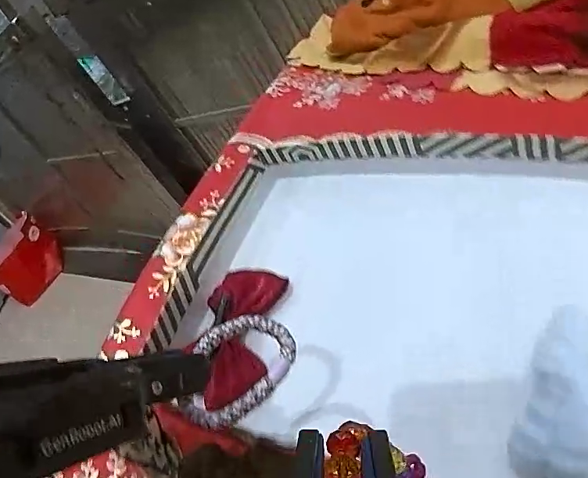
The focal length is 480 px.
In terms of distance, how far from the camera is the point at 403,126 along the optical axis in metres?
0.417

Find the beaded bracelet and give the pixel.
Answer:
[345,476]

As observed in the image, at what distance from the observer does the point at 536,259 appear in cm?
26.9

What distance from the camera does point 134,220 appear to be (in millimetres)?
1694

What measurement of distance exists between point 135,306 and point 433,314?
0.254m

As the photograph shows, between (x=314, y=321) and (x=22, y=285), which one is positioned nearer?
(x=314, y=321)

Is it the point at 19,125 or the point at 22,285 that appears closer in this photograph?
the point at 19,125

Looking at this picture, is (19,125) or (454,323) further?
(19,125)

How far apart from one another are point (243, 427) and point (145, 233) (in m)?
1.562

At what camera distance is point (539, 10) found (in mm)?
403

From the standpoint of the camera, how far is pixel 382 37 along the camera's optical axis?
0.506 m

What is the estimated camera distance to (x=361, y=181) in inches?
15.06

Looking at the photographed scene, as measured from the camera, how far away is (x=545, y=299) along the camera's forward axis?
24.9cm

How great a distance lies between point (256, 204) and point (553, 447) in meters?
0.308

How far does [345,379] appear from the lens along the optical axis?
0.904ft

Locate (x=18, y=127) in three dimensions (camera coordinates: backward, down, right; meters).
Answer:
(-1.545, -0.447, -1.011)

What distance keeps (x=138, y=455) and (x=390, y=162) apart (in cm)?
27.4

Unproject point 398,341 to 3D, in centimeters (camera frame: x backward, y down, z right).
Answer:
(-27.6, 6.0, 6.2)
